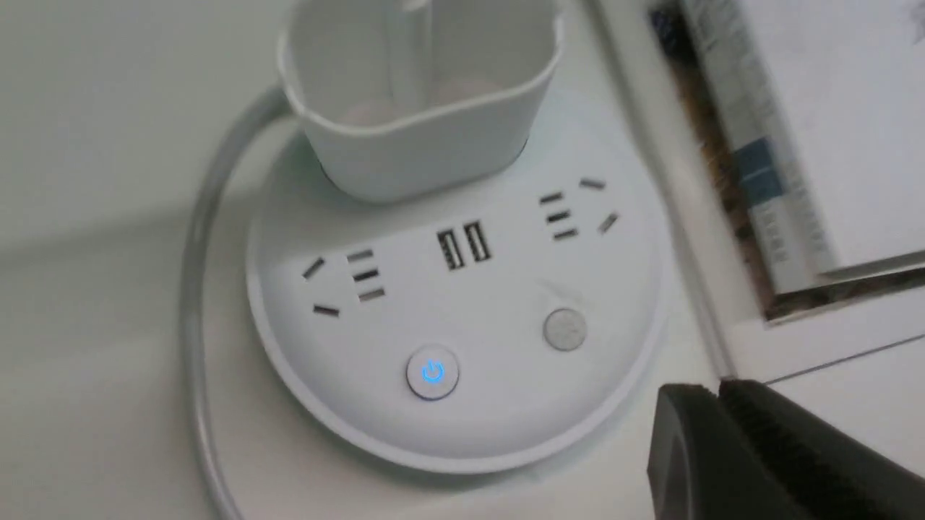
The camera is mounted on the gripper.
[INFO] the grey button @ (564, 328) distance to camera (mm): 206
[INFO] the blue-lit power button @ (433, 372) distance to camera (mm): 199
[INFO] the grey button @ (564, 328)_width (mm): 14
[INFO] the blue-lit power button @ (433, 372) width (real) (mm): 16
